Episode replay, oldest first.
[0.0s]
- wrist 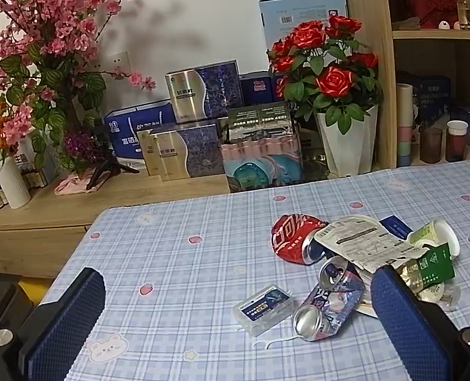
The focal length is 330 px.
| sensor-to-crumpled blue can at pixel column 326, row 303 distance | 42.6 cm |
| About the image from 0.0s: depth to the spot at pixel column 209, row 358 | 41.3 cm |
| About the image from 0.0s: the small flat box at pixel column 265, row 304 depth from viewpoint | 45.2 cm |
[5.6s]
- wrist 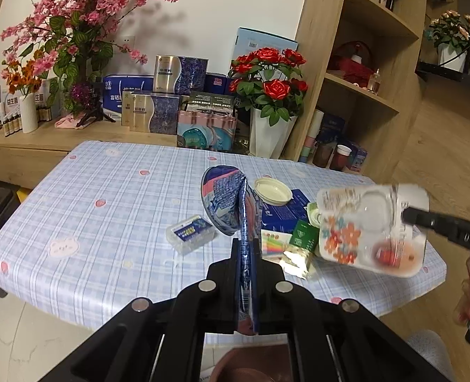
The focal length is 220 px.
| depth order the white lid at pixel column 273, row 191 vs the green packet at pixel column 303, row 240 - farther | the white lid |
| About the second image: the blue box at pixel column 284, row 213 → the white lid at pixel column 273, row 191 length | 7.6 cm |
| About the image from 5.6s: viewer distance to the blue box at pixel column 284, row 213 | 44.1 cm |
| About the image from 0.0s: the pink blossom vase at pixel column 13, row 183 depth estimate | 105.1 cm |
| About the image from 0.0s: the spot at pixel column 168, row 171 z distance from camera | 103.5 cm |
